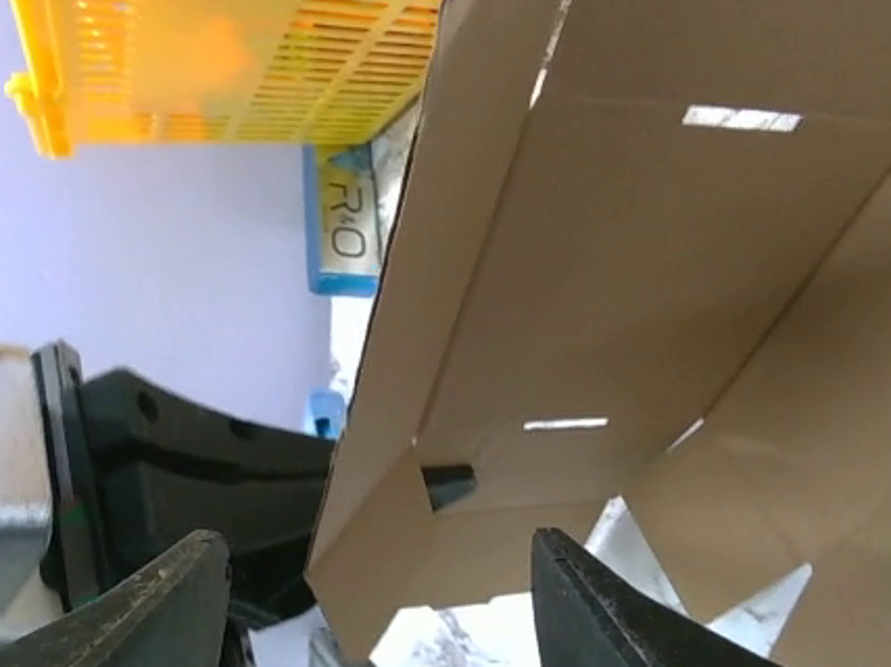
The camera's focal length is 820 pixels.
**whats the distance to the box at x=768, y=211 from the gripper fingers
Report lengths in meters.**
0.136

**In order to align with the yellow basket at x=161, y=38, should the arm translate left or right?**
left

